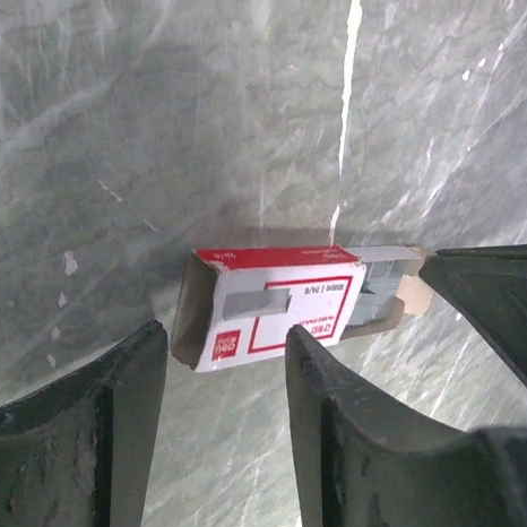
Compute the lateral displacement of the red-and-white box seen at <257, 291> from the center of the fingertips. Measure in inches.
right 0.4 inches
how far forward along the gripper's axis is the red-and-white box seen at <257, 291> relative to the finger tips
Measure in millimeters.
approximately 13 millimeters
